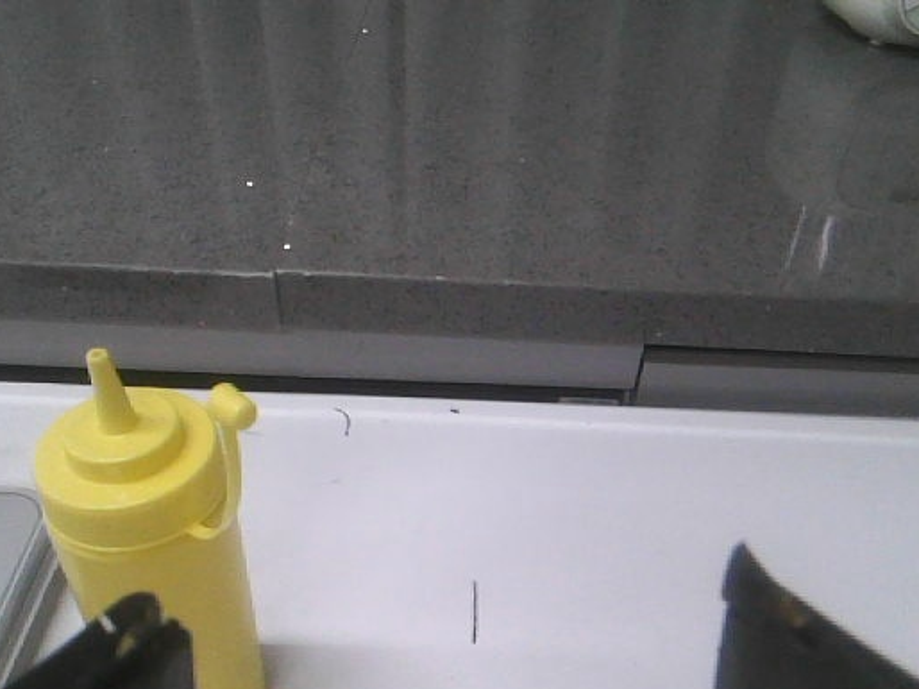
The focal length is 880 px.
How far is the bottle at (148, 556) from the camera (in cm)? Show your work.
Physical size: about 6.1 cm
Opposite edges: (59, 560), (241, 552)
Apparent size = sqrt((241 - 59)^2 + (560 - 552)^2) = 182 px
Distance from the camera = focal length * physical size / apparent size = 880 * 6.1 / 182 = 29.5 cm
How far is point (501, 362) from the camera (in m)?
0.555
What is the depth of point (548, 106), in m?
0.699
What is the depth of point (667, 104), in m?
0.705
